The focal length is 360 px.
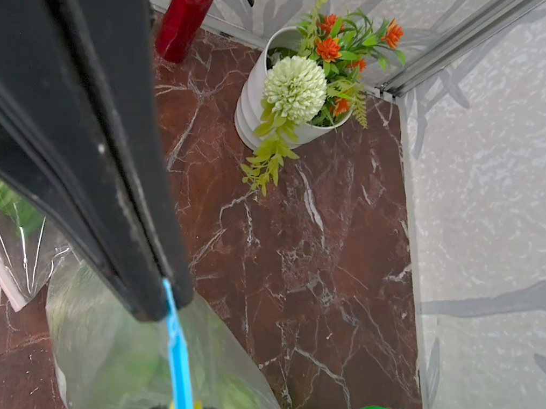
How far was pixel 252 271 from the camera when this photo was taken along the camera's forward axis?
48.2cm

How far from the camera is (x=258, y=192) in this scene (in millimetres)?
521

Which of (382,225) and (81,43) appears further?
(382,225)

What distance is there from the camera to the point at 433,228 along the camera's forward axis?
2.200ft

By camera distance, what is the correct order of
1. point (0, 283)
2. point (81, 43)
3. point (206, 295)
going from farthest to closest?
point (206, 295), point (0, 283), point (81, 43)

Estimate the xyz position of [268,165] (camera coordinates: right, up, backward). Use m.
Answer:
(-0.010, 0.039, -0.407)

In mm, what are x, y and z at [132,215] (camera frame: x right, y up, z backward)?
(-28, -2, -67)

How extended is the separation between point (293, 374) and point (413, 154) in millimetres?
430

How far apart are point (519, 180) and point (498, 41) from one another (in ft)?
0.697

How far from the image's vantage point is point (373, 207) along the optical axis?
2.080 ft

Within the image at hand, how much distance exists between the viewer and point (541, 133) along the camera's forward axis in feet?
1.909

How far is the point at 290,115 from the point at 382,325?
1.106 ft

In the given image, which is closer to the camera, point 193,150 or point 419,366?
point 193,150

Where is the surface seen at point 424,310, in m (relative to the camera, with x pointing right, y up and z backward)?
(0.225, -0.157, -0.644)

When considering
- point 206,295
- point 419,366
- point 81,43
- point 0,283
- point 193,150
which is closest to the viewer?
point 81,43

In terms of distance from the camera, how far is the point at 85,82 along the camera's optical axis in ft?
0.195

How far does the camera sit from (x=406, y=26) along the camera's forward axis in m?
0.684

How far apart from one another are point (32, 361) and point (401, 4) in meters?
0.693

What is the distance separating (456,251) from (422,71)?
307 mm

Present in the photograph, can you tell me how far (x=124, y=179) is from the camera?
0.066 meters

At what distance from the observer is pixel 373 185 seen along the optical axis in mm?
646

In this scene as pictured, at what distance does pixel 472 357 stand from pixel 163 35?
0.591 meters

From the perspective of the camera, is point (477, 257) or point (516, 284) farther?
point (477, 257)
